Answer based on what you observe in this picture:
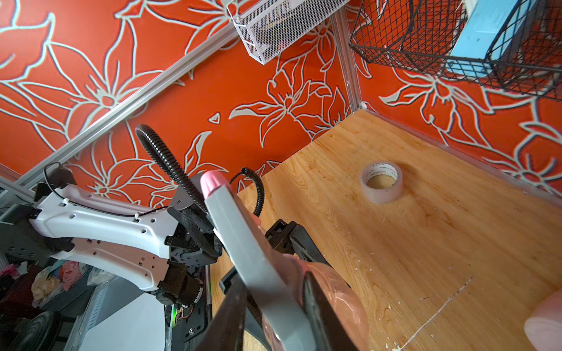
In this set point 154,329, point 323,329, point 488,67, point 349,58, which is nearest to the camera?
point 323,329

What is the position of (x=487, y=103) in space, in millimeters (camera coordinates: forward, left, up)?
(384, -418, 123)

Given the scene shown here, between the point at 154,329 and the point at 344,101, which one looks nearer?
the point at 154,329

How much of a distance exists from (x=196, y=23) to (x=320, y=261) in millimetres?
604

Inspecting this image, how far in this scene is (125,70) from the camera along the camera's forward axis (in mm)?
520

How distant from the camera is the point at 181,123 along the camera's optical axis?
63.3 cm

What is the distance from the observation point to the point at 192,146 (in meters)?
0.682

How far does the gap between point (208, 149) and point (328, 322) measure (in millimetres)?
702

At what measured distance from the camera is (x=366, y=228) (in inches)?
18.22

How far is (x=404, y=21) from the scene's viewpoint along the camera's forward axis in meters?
0.438

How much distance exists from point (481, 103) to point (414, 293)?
0.371m

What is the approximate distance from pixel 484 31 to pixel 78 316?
128.5 centimetres

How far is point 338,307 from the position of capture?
0.486ft

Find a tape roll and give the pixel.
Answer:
(381,185)

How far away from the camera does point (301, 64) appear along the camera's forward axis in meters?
0.661

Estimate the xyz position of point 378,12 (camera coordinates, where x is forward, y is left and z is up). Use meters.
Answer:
(0.489, -0.258, 0.369)

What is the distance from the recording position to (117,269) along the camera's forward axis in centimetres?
38.9

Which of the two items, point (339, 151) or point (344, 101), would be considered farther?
point (344, 101)
